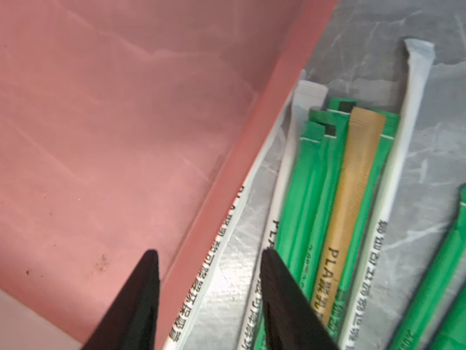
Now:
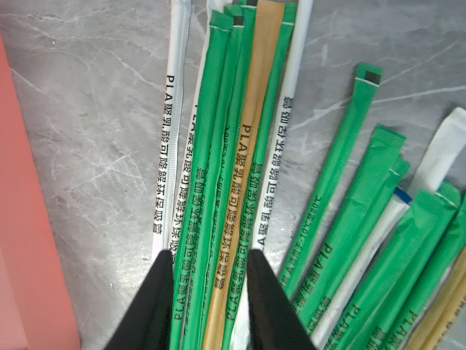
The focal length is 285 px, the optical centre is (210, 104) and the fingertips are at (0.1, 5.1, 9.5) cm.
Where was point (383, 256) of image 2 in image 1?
out of view
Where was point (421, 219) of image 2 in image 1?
out of view
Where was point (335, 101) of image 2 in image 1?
[433, 223]
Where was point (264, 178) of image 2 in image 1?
[351, 308]
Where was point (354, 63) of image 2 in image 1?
[458, 184]
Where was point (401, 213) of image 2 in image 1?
out of view
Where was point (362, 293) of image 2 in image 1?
out of view
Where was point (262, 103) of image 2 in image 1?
[353, 225]
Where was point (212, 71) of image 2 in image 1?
[297, 186]
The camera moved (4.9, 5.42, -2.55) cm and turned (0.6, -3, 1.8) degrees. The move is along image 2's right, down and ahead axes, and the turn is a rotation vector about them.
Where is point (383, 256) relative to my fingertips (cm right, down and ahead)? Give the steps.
Same point in image 1: out of view, so can't triangulate
Depth by eye ≈ 15.0 cm
Right of the camera ≈ 9.1 cm
Down from the camera ≈ 7.5 cm
From the fingertips = (right, down, depth) - fingertips = (9.1, 7.5, 15.0) - (0.1, 5.1, 9.5) = (9.0, 2.4, 5.5) cm
Between the fingers? no
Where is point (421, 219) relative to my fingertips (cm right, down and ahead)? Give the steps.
Same point in image 1: out of view, so can't triangulate
Depth by eye ≈ 14.5 cm
Right of the camera ≈ 10.8 cm
Down from the camera ≈ 5.5 cm
From the fingertips = (right, down, depth) - fingertips = (10.8, 5.5, 14.5) - (0.1, 5.1, 9.5) = (10.7, 0.4, 5.0) cm
Between the fingers? no
